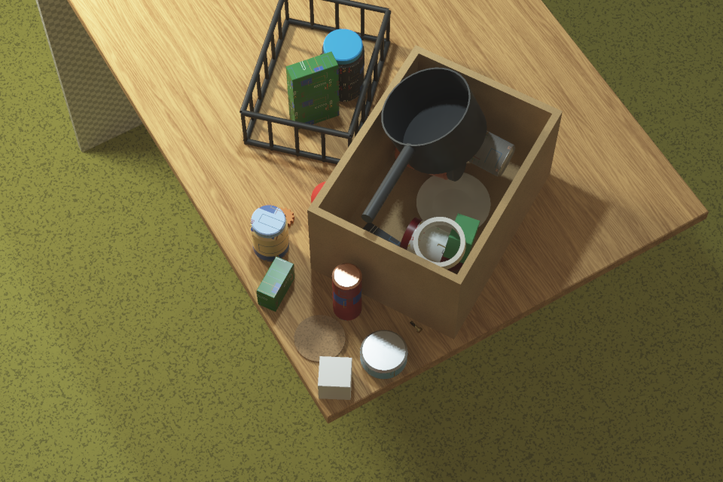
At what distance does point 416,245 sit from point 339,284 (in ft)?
0.51

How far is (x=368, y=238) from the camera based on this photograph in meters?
2.76

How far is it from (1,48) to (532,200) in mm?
1921

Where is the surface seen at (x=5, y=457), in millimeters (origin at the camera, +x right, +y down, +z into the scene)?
(-845, 514, 3801)

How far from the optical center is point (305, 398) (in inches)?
152.50

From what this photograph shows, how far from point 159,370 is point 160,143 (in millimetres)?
953

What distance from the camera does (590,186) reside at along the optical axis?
10.041 ft

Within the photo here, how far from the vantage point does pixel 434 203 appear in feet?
9.96

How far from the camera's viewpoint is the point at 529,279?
2966mm

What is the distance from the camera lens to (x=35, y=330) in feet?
12.99

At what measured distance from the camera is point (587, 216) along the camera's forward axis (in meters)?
3.03

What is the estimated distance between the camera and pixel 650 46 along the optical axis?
4368mm

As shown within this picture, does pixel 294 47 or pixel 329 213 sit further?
pixel 294 47

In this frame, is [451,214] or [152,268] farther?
[152,268]

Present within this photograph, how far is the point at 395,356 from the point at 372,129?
16.12 inches

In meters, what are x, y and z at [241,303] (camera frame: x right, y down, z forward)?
(-0.300, 0.155, 3.995)

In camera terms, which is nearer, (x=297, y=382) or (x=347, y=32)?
(x=347, y=32)
